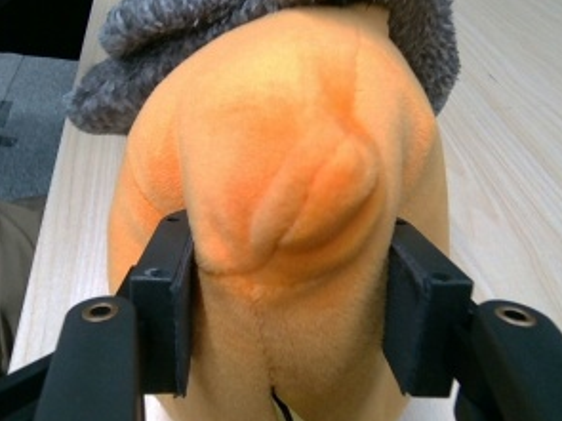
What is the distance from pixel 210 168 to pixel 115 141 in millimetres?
213

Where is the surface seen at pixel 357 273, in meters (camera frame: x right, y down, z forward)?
(0.014, 0.012, 0.082)

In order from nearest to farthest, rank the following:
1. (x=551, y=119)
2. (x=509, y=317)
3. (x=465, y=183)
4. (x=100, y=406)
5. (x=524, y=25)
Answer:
1. (x=100, y=406)
2. (x=509, y=317)
3. (x=465, y=183)
4. (x=551, y=119)
5. (x=524, y=25)

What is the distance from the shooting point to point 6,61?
1453mm

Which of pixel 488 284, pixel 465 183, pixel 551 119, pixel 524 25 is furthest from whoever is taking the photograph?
pixel 524 25

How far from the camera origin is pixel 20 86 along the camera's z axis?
53.49 inches

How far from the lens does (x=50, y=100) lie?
1332mm

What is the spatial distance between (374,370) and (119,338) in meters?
0.058

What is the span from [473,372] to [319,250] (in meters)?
0.031

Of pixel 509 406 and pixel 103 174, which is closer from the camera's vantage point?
pixel 509 406

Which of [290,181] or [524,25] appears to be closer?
[290,181]

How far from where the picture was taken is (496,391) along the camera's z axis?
0.061 m

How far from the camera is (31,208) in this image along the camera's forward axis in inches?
13.01

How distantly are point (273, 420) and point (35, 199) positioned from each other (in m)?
0.350

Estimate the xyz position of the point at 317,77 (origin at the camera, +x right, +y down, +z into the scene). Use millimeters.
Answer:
(6, -25, 78)

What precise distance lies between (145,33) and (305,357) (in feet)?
0.364

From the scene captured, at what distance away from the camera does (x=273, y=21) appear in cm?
10.8

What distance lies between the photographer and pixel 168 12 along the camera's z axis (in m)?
0.125

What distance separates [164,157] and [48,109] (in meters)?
1.453

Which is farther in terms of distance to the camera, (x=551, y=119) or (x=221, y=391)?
(x=551, y=119)

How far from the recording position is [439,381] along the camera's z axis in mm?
79

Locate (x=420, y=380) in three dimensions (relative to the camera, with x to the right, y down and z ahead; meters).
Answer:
(0.025, 0.031, 0.078)

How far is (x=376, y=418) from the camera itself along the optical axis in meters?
0.099
